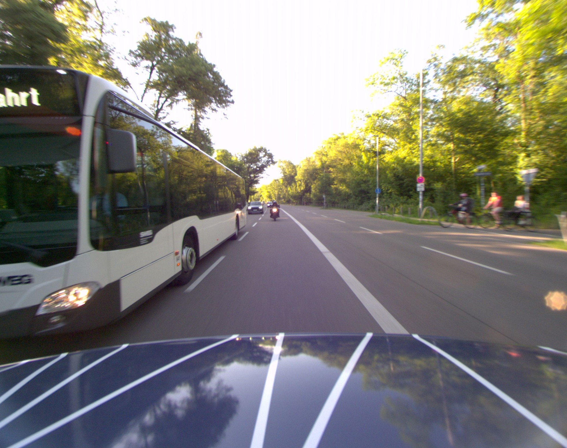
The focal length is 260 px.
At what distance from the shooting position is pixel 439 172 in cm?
2873

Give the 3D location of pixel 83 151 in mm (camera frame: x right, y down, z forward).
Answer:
(-2001, -724, 2550)

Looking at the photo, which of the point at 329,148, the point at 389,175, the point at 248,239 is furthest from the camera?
the point at 329,148

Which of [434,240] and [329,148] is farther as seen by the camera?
[329,148]

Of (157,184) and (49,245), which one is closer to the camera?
(49,245)

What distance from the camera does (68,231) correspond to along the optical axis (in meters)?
2.69

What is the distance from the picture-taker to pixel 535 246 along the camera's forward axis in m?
7.83

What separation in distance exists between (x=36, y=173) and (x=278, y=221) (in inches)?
691

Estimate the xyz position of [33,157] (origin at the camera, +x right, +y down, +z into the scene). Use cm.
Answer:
(-261, -69, 266)

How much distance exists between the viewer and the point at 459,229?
12.9 m

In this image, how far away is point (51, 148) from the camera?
258 centimetres

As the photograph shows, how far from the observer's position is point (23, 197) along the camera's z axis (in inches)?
166

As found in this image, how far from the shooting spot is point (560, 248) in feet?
24.0

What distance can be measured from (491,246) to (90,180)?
10.3 metres

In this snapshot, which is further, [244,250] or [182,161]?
[244,250]

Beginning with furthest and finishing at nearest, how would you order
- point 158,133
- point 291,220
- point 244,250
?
point 291,220, point 244,250, point 158,133

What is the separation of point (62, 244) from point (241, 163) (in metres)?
58.3

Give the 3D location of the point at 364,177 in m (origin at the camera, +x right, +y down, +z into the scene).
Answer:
(11.68, -6.77, 37.00)

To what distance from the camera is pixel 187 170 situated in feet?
17.1

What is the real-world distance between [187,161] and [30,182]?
2702 millimetres

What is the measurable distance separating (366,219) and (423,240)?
9543 millimetres

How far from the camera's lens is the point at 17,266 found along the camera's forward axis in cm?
242

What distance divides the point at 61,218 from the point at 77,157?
317cm
